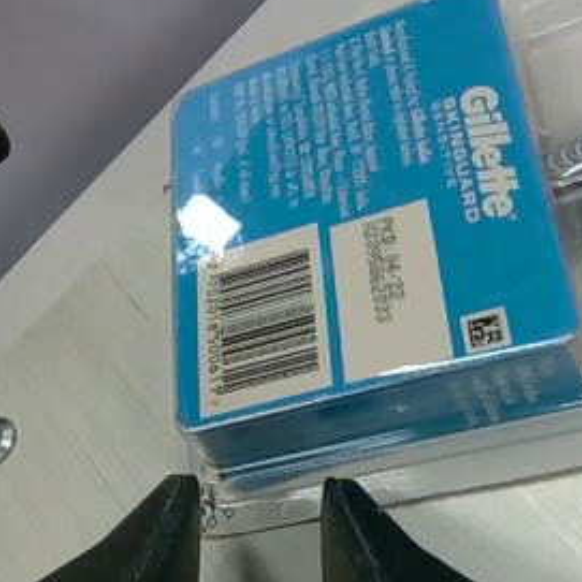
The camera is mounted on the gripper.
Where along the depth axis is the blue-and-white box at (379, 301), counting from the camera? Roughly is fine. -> About 14 cm.
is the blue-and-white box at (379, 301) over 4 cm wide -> Yep.
